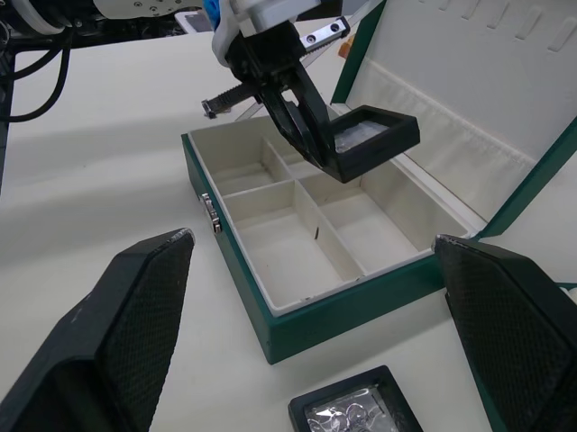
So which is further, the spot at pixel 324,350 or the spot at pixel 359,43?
spot at pixel 359,43
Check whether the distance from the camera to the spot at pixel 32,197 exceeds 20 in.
nope
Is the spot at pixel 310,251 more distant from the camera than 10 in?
yep
